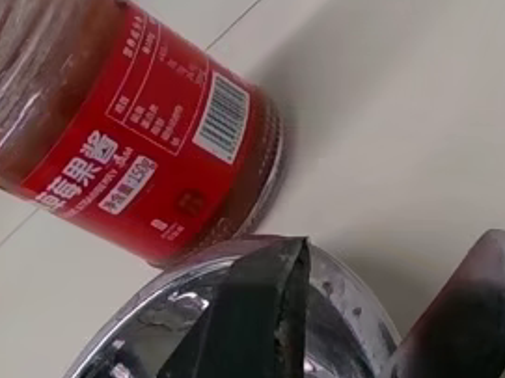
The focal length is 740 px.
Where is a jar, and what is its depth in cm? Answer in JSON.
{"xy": [69, 99], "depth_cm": 17.1}
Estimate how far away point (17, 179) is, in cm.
17.7
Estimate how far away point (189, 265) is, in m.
0.145
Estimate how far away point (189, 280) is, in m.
0.145
